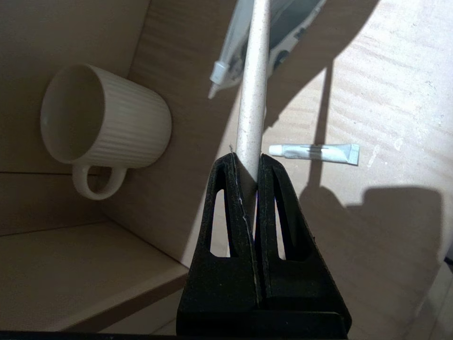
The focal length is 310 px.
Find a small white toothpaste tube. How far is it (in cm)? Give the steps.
Position in the image: (314, 153)
Edge pixels: (270, 145), (359, 155)
Apparent span = √((359 - 270)² + (155 - 145)²) = 90 px
Actual span ≈ 7.4 cm
Distance from the camera = focal length · actual span / apparent span = 310 · 7.4 / 90 = 25.5 cm
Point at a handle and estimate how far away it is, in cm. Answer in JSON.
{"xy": [253, 94], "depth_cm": 12.2}
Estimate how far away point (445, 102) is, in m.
0.222
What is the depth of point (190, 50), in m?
0.327
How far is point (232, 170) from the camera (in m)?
0.116
